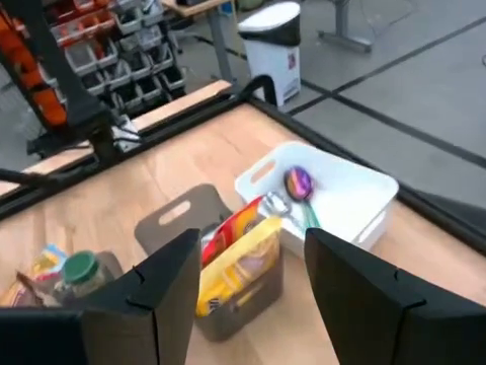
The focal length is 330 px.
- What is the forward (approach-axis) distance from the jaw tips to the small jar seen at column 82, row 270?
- approximately 24cm
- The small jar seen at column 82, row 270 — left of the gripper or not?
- yes
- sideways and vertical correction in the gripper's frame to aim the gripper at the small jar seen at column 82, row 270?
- left by 18cm and down by 18cm
